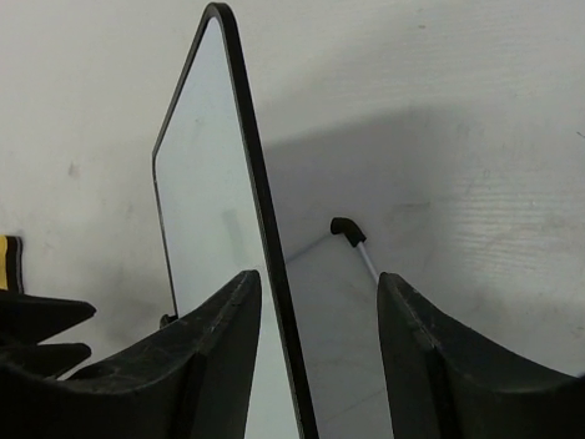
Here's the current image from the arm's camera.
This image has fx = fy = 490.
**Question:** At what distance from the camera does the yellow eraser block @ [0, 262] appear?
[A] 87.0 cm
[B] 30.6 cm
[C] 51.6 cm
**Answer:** C

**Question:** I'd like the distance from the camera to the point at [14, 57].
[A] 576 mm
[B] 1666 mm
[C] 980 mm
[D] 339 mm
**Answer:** A

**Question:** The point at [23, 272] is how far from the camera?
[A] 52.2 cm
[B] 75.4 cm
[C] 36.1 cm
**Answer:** A

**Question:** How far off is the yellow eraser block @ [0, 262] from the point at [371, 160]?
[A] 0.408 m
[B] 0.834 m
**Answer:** A

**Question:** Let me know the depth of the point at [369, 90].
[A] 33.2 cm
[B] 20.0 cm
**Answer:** A

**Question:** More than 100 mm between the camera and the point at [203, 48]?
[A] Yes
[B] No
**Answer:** A

